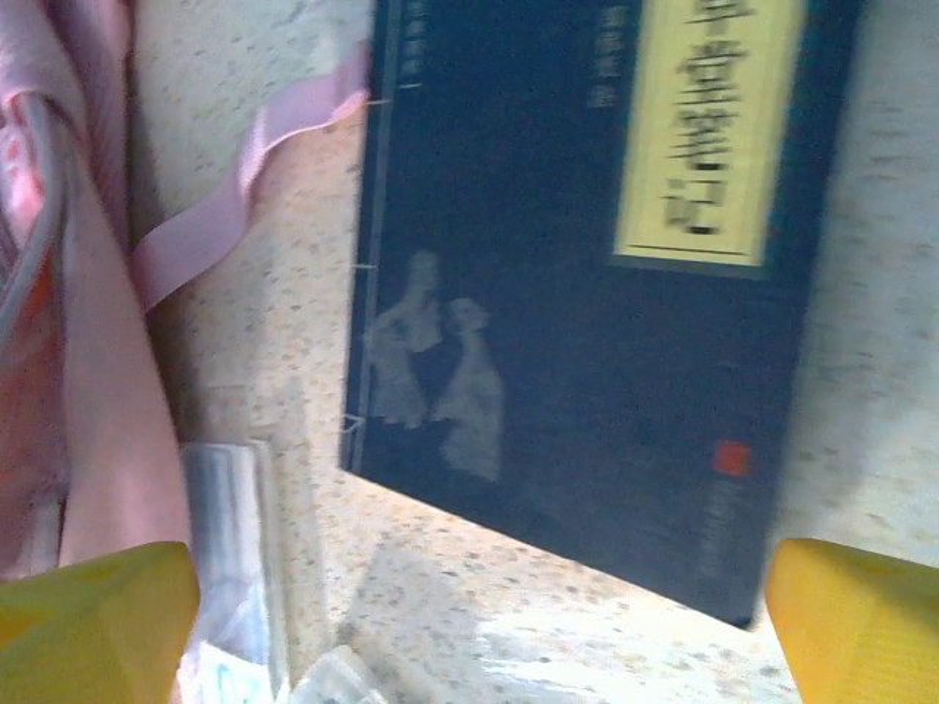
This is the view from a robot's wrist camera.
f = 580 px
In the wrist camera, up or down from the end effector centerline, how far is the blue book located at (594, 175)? Shift 2.0 in up to line up.
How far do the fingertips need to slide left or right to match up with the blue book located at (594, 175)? Roughly 1.1 in right for the blue book located at (594, 175).
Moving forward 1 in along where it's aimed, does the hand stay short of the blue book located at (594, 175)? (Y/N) Y
